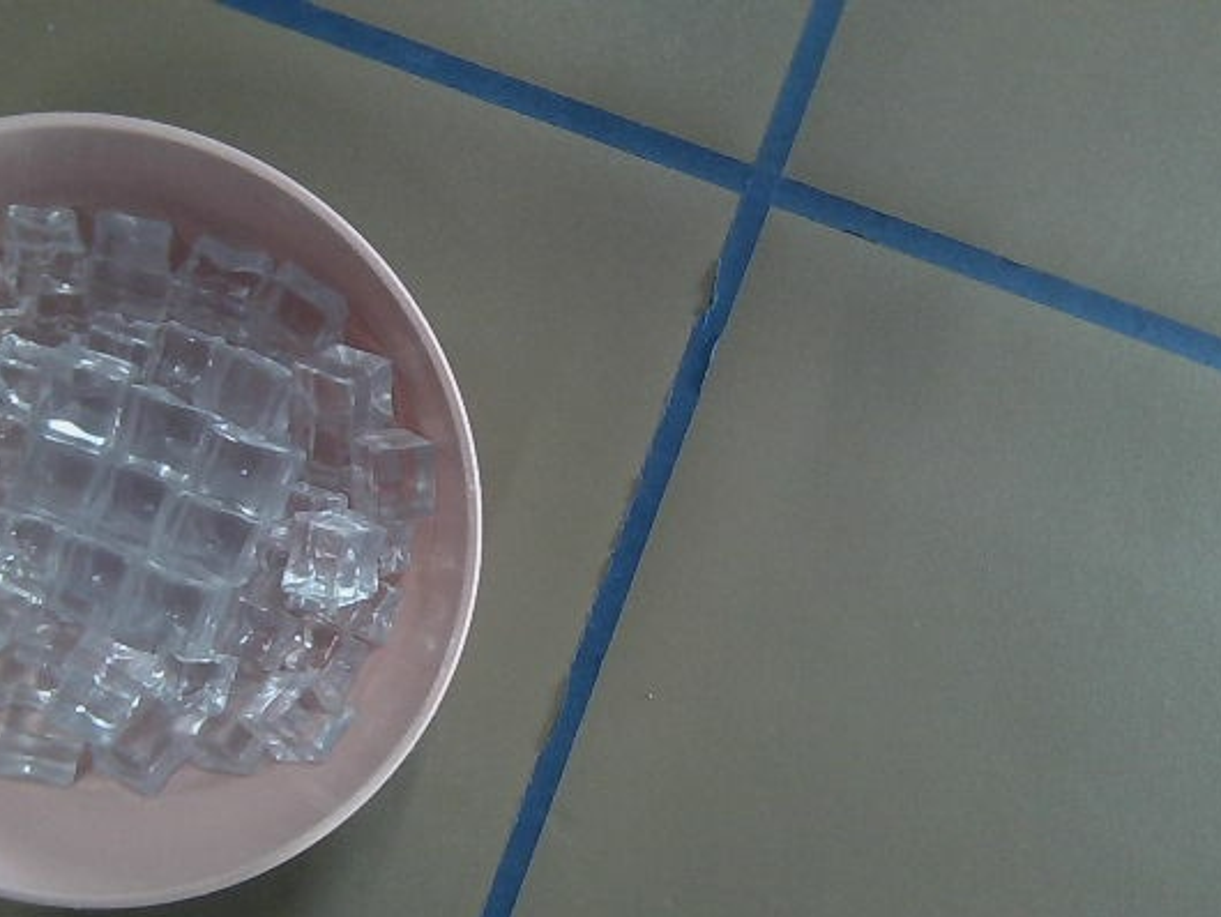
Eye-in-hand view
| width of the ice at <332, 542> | 2.7 cm |
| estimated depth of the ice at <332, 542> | 31.9 cm |
